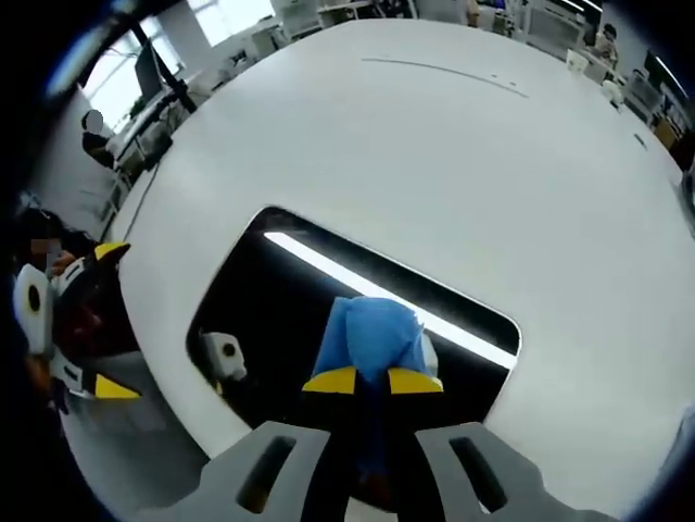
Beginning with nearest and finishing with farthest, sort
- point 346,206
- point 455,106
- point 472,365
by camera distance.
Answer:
point 472,365
point 346,206
point 455,106

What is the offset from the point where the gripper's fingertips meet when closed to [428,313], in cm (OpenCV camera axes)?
(2.9, -2.6, 0.7)

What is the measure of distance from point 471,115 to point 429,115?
5.2 centimetres

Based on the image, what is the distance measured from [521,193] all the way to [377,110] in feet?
0.591

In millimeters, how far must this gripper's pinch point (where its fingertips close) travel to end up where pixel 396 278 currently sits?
51

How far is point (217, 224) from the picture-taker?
201 millimetres

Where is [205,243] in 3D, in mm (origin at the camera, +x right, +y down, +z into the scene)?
(-162, -23, 196)

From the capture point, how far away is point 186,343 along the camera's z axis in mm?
156

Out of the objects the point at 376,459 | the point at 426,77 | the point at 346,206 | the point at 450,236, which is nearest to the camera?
the point at 376,459

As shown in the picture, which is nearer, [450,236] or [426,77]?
[450,236]

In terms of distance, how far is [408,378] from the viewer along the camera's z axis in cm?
9.1

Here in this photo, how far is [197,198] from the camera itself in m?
0.228

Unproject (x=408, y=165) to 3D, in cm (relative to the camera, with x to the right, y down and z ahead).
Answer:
(4.0, -8.7, 18.3)

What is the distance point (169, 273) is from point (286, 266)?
0.169 metres

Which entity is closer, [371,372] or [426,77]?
[371,372]

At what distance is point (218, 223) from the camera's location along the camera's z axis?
0.201m

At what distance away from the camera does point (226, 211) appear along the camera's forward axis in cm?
20.4

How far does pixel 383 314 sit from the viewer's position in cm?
11.3

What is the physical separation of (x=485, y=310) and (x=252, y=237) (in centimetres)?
18.6

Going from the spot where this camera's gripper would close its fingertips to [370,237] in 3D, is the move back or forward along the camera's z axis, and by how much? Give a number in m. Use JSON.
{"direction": "forward", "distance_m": 0.037}

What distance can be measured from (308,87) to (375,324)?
369mm

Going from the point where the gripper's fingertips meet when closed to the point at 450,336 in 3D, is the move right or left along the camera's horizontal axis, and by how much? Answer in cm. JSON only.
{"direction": "right", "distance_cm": 4.2}

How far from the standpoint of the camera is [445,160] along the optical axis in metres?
0.179

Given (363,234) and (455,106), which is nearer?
(363,234)

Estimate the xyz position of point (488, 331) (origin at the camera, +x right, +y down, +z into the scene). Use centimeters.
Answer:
(7.8, 4.1, 12.3)

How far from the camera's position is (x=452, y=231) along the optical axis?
15.6 centimetres

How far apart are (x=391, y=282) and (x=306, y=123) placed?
0.222 m
